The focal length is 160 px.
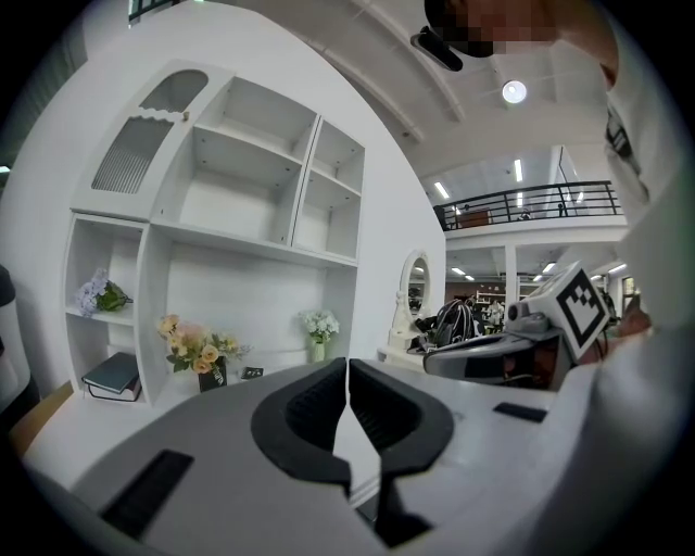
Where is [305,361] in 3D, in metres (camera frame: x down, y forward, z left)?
(0.423, 0.768, 0.209)

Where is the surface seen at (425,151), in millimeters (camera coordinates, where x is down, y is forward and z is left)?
(-4031, 4156, -2488)

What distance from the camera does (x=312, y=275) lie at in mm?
824

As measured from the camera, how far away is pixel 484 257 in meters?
3.93

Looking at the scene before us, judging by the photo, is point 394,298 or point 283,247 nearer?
point 283,247

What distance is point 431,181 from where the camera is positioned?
451.3 centimetres

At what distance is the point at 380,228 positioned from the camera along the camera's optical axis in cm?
115.0

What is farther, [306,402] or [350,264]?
[350,264]

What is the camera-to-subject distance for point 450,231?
12.357 feet

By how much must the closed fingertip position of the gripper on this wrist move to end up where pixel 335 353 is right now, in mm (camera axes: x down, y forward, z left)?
(298, 610, 63)

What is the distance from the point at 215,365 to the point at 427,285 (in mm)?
1771

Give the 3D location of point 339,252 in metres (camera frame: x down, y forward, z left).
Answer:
(-0.120, 0.760, 0.035)

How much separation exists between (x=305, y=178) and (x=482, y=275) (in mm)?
7272

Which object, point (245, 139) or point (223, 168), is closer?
point (245, 139)

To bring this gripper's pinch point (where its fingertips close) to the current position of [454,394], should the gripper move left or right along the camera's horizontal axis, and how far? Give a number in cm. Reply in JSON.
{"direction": "right", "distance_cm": 3.6}

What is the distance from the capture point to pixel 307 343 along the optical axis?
2.637ft

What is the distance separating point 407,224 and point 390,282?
604 millimetres

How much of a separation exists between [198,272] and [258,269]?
0.817ft

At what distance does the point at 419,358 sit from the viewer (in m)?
0.96

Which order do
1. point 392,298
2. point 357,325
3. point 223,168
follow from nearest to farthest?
point 223,168 < point 357,325 < point 392,298

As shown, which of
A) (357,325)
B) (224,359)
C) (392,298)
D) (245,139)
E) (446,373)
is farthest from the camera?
(392,298)

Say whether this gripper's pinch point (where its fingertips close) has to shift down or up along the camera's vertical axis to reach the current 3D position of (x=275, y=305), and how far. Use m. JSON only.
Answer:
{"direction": "down", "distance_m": 0.073}

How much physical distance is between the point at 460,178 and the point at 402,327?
5.30 m

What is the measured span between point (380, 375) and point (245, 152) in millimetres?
703

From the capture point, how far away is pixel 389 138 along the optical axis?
4.263ft

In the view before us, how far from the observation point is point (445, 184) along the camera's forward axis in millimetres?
4366

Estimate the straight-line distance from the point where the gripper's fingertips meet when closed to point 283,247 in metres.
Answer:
0.45
